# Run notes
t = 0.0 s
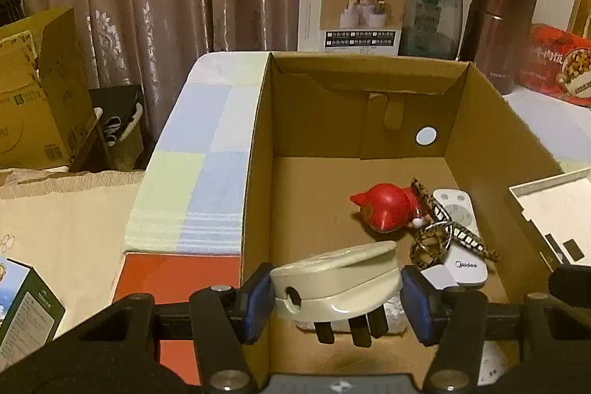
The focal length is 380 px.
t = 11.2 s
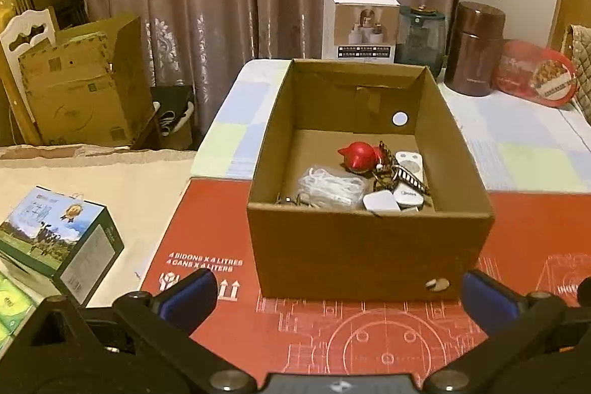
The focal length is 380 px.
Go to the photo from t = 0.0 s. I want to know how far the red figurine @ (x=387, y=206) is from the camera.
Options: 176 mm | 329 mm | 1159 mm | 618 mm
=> 329 mm
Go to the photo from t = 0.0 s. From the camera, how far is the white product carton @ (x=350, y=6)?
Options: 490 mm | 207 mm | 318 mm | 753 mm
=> 490 mm
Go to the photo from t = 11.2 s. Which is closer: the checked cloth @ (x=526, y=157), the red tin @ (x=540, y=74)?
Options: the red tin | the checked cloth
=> the checked cloth
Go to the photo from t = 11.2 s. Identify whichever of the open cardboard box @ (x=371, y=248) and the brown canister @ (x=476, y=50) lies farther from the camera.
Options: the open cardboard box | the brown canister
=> the brown canister
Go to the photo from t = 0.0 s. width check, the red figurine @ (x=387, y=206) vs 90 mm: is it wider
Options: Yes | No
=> No
